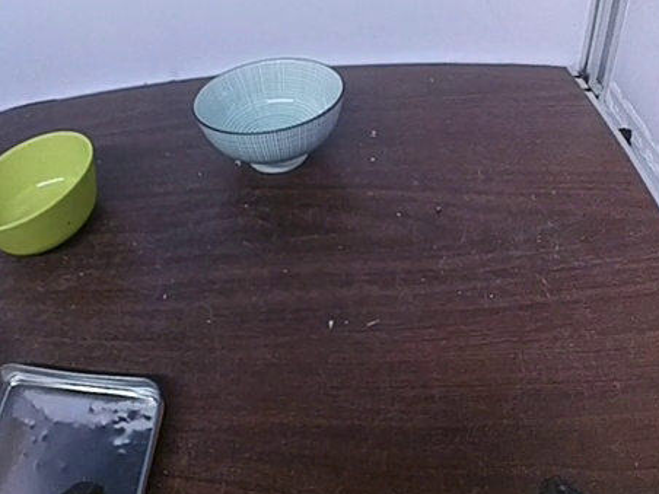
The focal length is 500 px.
* **farther of the spot at pixel (305, 453) and the spot at pixel (519, 298):** the spot at pixel (519, 298)
* **camera range to the spot at pixel (15, 392):** 25.0 centimeters
* **range to the spot at pixel (525, 96):** 43.3 centimeters
* **the spot at pixel (239, 203) depth estimate:** 35.3 centimeters
* **measured depth of the spot at pixel (480, 424):** 22.7 centimeters
* **the spot at pixel (624, 423) range from camera:** 21.6 centimeters
